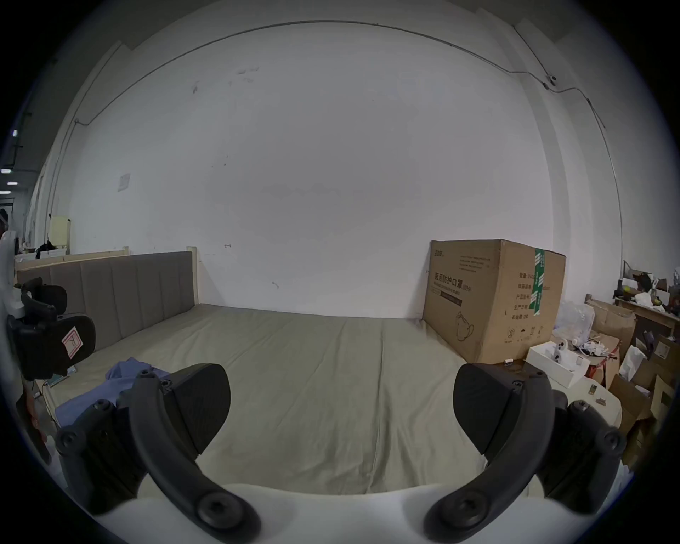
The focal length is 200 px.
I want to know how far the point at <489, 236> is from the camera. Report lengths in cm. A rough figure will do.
111 cm
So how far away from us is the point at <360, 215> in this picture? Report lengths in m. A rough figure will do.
1.13 m
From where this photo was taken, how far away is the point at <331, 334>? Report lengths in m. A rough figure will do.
0.92 m
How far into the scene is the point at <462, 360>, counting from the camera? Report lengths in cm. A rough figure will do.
67 cm
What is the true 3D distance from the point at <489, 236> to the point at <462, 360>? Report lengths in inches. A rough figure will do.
36 in
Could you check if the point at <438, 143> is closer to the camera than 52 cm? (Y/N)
N
